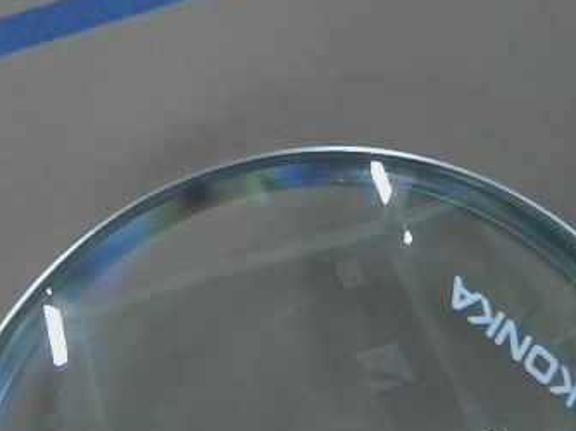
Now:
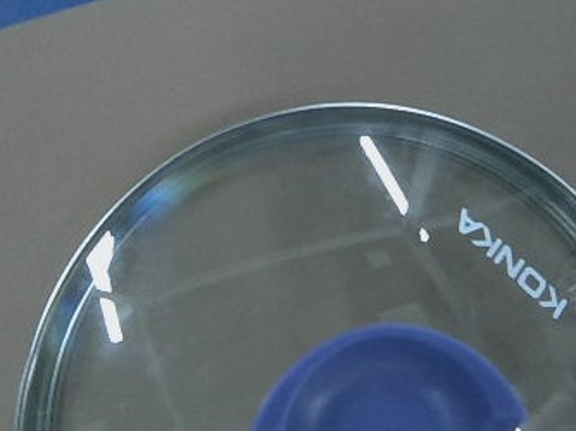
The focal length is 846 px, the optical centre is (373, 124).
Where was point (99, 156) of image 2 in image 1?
[68, 206]
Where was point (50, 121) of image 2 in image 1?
[16, 168]
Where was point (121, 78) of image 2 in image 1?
[92, 121]
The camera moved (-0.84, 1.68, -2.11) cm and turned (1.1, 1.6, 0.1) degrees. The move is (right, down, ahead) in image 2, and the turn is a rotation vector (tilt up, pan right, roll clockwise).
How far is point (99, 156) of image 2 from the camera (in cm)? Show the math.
Same point in image 1: (68, 206)
Lens distortion: small
Without the rotation = (68, 206) rotated by (-1.1, -1.6, -0.1) degrees = (41, 224)
Shift in y = 224 - 156 = 68 px
Pixels from centre = 224 - 124 = 100 px
Depth = (focal length · move down - pixels from centre · move ahead) / shift = (846 · 1.68 - 100 · (-2.11)) / 68 = (1421.28 - (-211)) / 68 = 1632.28 / 68 = 24.0 cm
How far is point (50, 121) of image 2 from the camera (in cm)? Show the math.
Same point in image 1: (16, 168)
Lens distortion: small
Without the rotation = (16, 168) rotated by (-1.1, -1.6, -0.1) degrees = (-13, 186)
Shift in y = 186 - 121 = 65 px
Pixels from centre = 186 - 124 = 62 px
Depth = (focal length · move down - pixels from centre · move ahead) / shift = (846 · 1.68 - 62 · (-2.11)) / 65 = (1421.28 - (-130.82)) / 65 = 1552.1 / 65 = 23.9 cm
